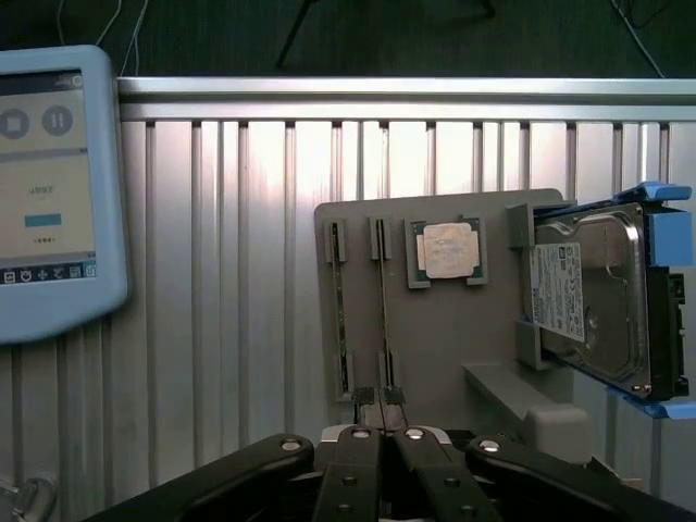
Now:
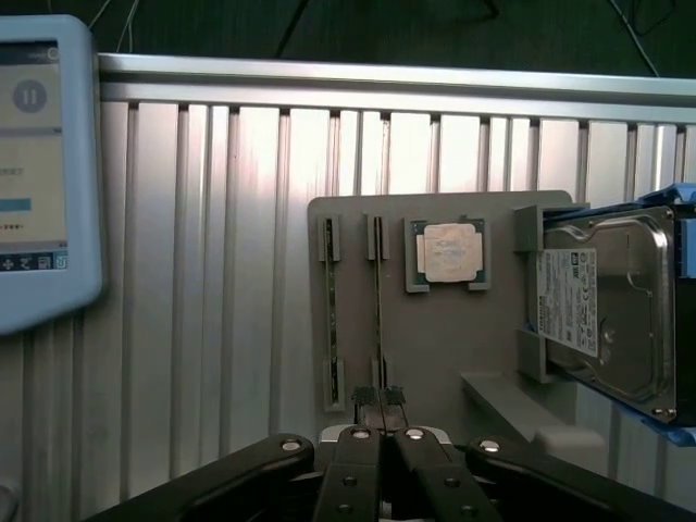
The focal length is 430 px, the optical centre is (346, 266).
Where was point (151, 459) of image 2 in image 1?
[177, 451]
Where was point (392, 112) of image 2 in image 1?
[390, 121]
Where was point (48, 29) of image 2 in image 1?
[73, 59]
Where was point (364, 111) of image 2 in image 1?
[364, 121]
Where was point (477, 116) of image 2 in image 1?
[470, 122]
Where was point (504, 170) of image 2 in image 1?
[497, 171]
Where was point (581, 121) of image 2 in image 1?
[568, 122]
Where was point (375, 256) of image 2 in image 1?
[378, 256]
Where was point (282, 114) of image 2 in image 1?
[287, 127]
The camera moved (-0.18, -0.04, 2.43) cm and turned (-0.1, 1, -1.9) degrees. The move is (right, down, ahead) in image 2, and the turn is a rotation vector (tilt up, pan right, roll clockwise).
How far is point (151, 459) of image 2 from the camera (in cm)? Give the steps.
Same point in image 1: (177, 451)
Lens distortion: small
Corrected for the turn = (177, 451) rotated by (0.1, -1, 1.9) degrees = (162, 446)
Disparity in y = 446 - 459 = -13 px
Pixels from centre = 446 - 266 = 180 px
Depth = (focal length · move down - pixels from centre · move ahead) / disparity = (430 · (-0.04) - 180 · 2.43) / (-13) = (-17.2 - 437.4) / (-13) = -454.6 / (-13) = 35.0 cm
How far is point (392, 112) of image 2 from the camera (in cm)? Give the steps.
Same point in image 1: (390, 121)
Lens distortion: small
Corrected for the turn = (390, 121) rotated by (0.1, -1, 1.9) degrees = (387, 122)
Disparity in y = 122 - 112 = 10 px
Pixels from centre = 122 - 266 = -144 px
Depth = (focal length · move down - pixels from centre · move ahead) / disparity = (430 · (-0.04) - (-144) · 2.43) / 10 = (-17.2 - (-349.92)) / 10 = 332.72 / 10 = 33.3 cm
